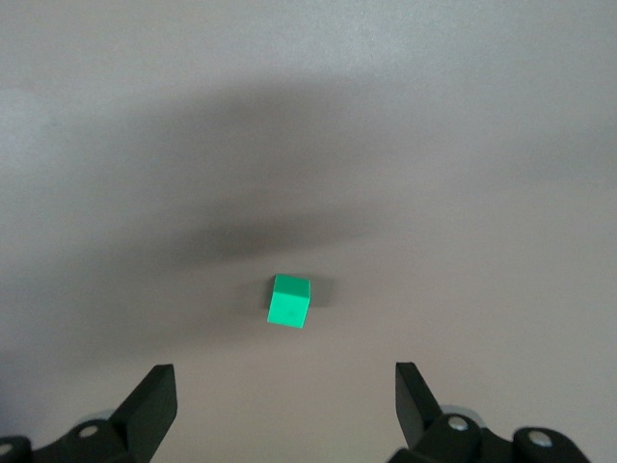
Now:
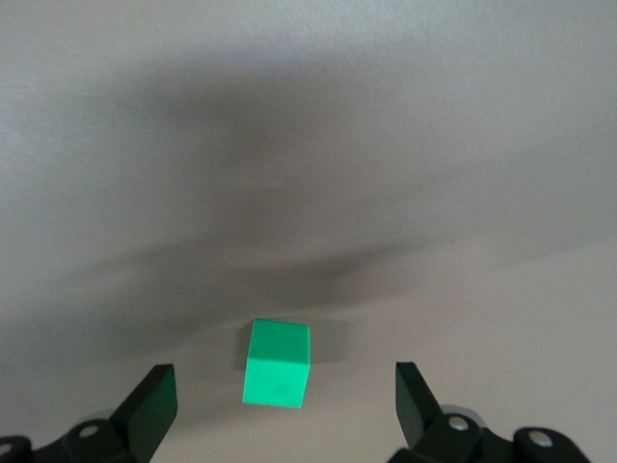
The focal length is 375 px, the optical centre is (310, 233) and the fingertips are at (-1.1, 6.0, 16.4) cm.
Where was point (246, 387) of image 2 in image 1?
[270, 310]
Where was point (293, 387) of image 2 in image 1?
[298, 312]
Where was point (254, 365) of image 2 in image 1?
[276, 296]
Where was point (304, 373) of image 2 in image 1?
[305, 304]
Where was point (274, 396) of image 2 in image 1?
[286, 318]
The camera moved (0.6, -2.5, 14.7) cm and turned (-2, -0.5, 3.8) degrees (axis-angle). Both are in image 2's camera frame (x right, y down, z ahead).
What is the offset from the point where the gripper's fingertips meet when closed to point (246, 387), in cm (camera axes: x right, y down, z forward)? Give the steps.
Same point in image 1: (270, 310)
Lens distortion: small
Corrected for the turn = (270, 310) rotated by (2, 0.5, -3.8) degrees = (278, 299)
Parallax in y = 299 - 387 = -88 px
Pixels from centre = 299 - 233 = 66 px
Depth = (focal length * move down - pixels from centre * move ahead) / parallax = (375 * (-2.5) - 66 * 14.7) / (-88) = (-937.5 - 970.2) / (-88) = -1907.7 / (-88) = 21.7 cm
Right of the camera = (x - centre x) * depth / focal length = (246 - 310) * 21.7 / 375 = -3.7 cm
Down from the camera = (y - centre y) * depth / focal length = (387 - 233) * 21.7 / 375 = 8.9 cm
From the fingertips = (right, down, depth) - fingertips = (-3.7, 8.9, 21.7) - (-1.1, 6.0, 16.4) = (-2.6, 2.9, 5.3) cm
Between the fingers? no
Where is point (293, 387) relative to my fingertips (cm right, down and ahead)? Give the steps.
Same point in image 1: (298, 312)
Lens distortion: small
Corrected for the turn = (298, 312) rotated by (2, 0.5, -3.8) degrees = (306, 299)
Parallax in y = 299 - 387 = -88 px
Pixels from centre = 299 - 233 = 66 px
Depth = (focal length * move down - pixels from centre * move ahead) / parallax = (375 * (-2.5) - 66 * 14.7) / (-88) = (-937.5 - 970.2) / (-88) = -1907.7 / (-88) = 21.7 cm
Right of the camera = (x - centre x) * depth / focal length = (293 - 310) * 21.7 / 375 = -1.0 cm
Down from the camera = (y - centre y) * depth / focal length = (387 - 233) * 21.7 / 375 = 8.9 cm
From the fingertips = (right, down, depth) - fingertips = (-1.0, 8.9, 21.7) - (-1.1, 6.0, 16.4) = (0.1, 2.9, 5.3) cm
Between the fingers? no
